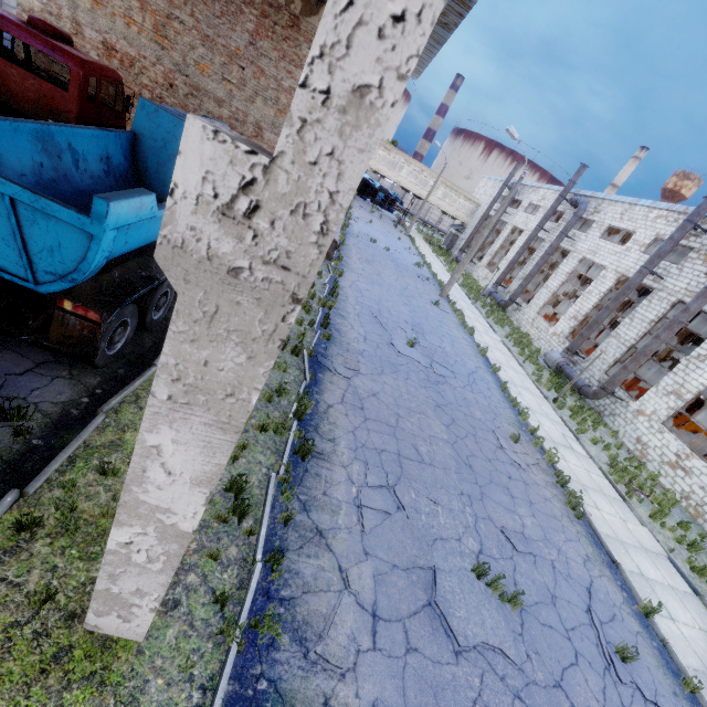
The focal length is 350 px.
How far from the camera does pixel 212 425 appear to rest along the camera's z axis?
2.29m

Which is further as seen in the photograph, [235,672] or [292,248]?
[235,672]

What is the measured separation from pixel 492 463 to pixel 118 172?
1220 centimetres

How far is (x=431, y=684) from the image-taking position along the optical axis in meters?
4.78

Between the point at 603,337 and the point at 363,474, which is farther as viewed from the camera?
the point at 603,337

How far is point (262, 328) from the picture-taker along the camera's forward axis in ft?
6.39

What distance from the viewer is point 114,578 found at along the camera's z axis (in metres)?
3.18

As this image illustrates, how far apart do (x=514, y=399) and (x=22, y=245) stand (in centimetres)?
1532

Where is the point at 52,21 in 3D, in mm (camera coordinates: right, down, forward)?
(-10019, -11049, 11766)

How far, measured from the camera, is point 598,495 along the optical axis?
11.7m

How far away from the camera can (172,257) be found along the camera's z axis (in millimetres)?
1764

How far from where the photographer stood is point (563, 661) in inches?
238

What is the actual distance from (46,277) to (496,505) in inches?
384

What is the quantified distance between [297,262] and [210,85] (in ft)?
48.8

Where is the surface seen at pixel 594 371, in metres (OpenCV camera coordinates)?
(14.51, 1.10, 21.25)

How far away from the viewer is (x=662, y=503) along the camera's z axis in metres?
13.1

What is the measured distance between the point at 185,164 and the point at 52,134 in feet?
24.4

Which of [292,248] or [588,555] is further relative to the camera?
[588,555]

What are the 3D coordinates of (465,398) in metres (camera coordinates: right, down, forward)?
(4.10, 1.64, 12.93)

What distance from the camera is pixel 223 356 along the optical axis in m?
2.04

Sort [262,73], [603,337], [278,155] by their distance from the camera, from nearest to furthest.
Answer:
[278,155]
[262,73]
[603,337]

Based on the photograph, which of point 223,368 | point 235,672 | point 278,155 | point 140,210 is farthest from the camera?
point 140,210

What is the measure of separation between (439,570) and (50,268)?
7.55 metres
